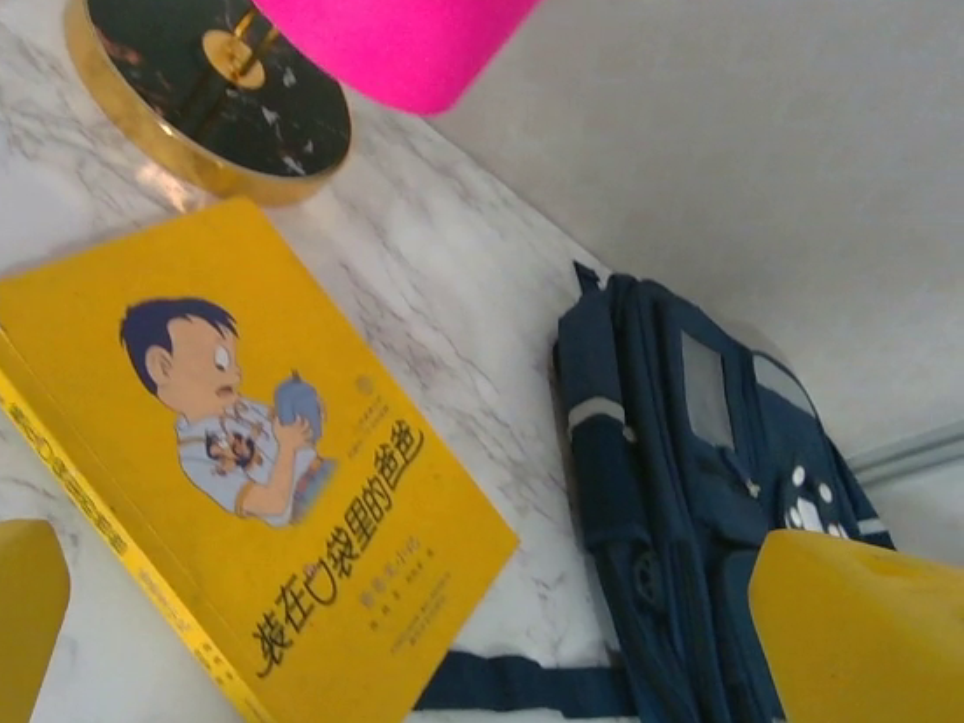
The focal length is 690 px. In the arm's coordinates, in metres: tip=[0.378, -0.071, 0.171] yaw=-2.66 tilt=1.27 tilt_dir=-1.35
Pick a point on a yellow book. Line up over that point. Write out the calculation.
Yellow book: at (177, 368)
Spot straight below the gripper: (40, 710)
Offset right in the picture ≈ 0.007 m
Offset up in the picture ≈ 0.115 m
Picture right, in the arm's axes = (cos(yaw), sin(yaw)) = (cos(-2.66), sin(-2.66)) = (-0.886, -0.463)
Picture up, in the arm's axes = (-sin(yaw), cos(yaw)) = (0.463, -0.886)
Move = offset right × picture right + offset up × picture up = 0.007 × (-0.886, -0.463) + 0.115 × (0.463, -0.886) = (0.047, -0.105) m
New position = tip + move = (0.378, -0.071) + (0.047, -0.105) = (0.425, -0.176) m
Length of the move = √(0.047² + (-0.105)²) = 0.115 m
Already lined up (within 0.02 m)? 0.115 ≥ 0.02, so no
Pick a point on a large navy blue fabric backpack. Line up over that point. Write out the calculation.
Large navy blue fabric backpack: at (705, 452)
Spot straight below the gripper: (40, 710)
Offset right in the picture ≈ 0.341 m
Offset up in the picture ≈ 0.188 m
Picture right, in the arm's axes = (cos(yaw), sin(yaw)) = (cos(-2.66), sin(-2.66)) = (-0.886, -0.463)
Picture up, in the arm's axes = (-sin(yaw), cos(yaw)) = (0.463, -0.886)
Move = offset right × picture right + offset up × picture up = 0.341 × (-0.886, -0.463) + 0.188 × (0.463, -0.886) = (-0.215, -0.324) m
New position = tip + move = (0.378, -0.071) + (-0.215, -0.324) = (0.163, -0.395) m
Length of the move = √((-0.215)² + (-0.324)²) = 0.389 m
Already lined up (within 0.02 m)? 0.389 ≥ 0.02, so no
